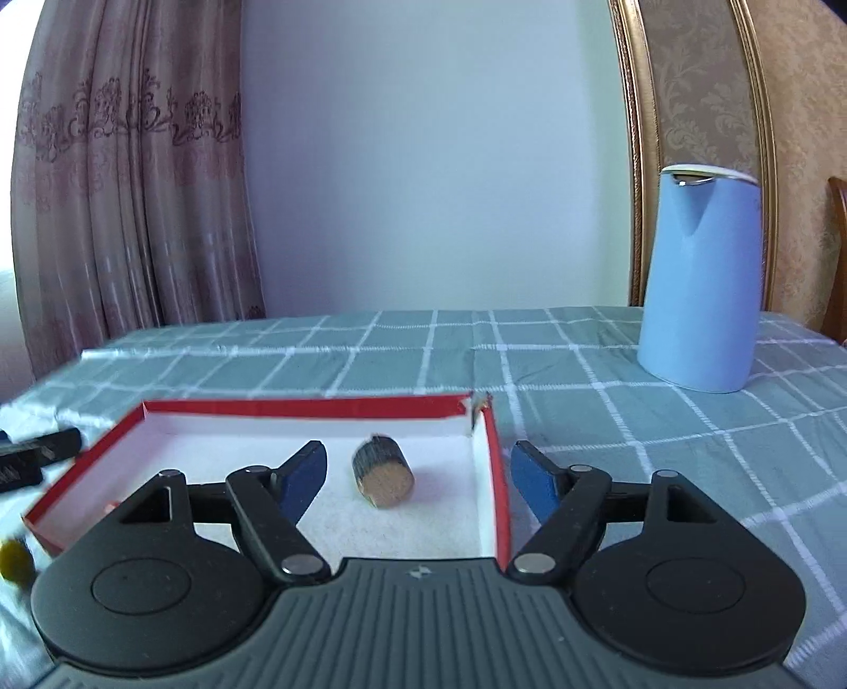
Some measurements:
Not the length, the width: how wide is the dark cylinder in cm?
3

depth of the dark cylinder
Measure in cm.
23

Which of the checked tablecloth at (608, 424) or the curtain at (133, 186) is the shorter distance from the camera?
checked tablecloth

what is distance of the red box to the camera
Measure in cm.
31

